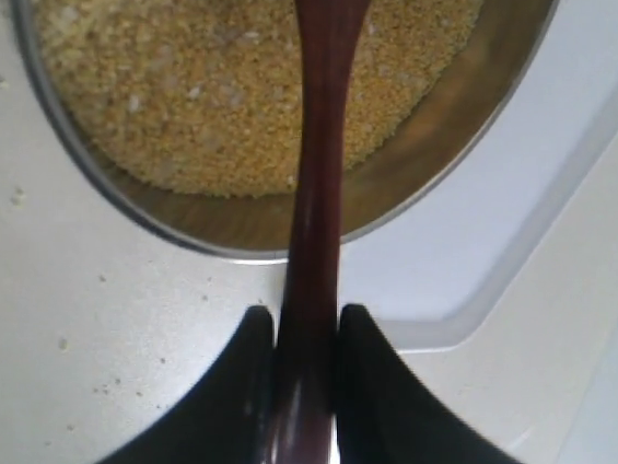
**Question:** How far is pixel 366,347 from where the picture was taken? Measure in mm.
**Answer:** About 97 mm.

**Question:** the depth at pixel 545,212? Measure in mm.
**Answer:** Estimated at 377 mm.

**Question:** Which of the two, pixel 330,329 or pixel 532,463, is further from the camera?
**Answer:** Probably pixel 532,463.

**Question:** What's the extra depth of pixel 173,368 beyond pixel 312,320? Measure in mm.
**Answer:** 152 mm, approximately.

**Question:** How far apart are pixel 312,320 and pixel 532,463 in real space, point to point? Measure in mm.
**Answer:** Around 932 mm.

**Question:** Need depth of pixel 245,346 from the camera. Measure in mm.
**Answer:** Close to 97 mm.

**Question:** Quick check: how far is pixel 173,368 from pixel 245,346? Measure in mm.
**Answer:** roughly 176 mm

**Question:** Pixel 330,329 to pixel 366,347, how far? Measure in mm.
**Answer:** Best guess: 12 mm.

